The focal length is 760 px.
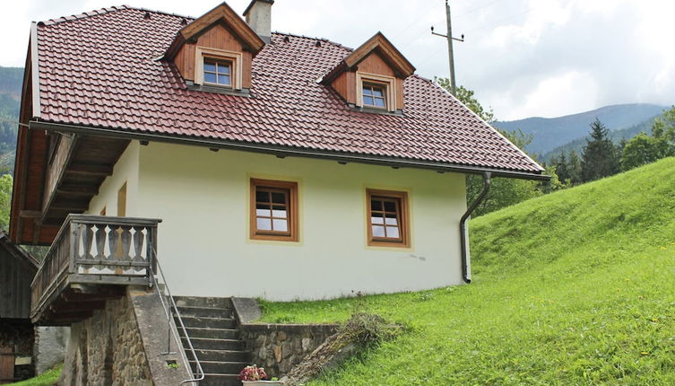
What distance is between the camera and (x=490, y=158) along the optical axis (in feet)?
51.5

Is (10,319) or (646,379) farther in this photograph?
(10,319)

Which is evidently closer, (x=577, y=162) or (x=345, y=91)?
(x=345, y=91)

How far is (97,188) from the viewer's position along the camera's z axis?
17.5 m

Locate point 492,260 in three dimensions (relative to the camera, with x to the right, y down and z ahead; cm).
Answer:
(383, 167, 1881)

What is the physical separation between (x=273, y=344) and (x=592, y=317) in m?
4.45

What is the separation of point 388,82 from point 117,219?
24.8ft

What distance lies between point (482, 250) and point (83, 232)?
11720 mm

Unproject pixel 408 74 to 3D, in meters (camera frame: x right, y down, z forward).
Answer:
(1.56, -2.62, 16.83)

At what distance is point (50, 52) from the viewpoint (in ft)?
47.6

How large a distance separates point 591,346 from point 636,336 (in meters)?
0.44

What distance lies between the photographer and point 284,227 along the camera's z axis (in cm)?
1427

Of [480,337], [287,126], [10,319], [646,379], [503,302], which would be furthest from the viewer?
[10,319]

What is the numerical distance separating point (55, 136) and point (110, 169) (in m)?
2.53

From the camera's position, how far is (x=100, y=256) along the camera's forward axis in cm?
1117

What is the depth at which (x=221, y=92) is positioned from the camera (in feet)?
49.2

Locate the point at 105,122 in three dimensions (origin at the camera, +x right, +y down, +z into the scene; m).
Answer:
(-3.82, -1.16, 12.55)

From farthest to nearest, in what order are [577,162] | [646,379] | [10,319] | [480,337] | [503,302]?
[577,162] > [10,319] > [503,302] > [480,337] > [646,379]

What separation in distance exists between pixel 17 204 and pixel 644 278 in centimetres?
1697

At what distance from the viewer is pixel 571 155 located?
65750mm

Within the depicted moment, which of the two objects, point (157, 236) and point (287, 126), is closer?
point (157, 236)

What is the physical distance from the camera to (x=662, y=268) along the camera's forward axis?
10.6 metres

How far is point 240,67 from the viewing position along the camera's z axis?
50.3 ft
